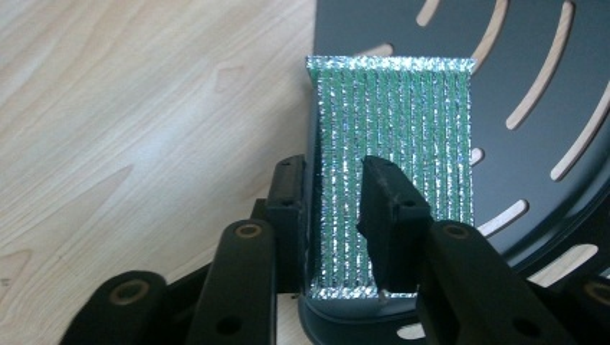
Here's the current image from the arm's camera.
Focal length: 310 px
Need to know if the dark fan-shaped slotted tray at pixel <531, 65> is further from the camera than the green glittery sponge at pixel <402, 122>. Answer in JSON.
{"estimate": true}
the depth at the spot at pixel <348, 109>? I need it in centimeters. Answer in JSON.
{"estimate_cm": 13.7}
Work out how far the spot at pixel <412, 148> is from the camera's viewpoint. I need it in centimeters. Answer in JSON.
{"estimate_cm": 13.7}
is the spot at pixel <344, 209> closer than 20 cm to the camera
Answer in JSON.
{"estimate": true}
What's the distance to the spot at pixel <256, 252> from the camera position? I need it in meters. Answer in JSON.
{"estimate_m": 0.067}
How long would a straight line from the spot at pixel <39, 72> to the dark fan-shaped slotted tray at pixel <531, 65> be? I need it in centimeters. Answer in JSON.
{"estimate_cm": 28.5}
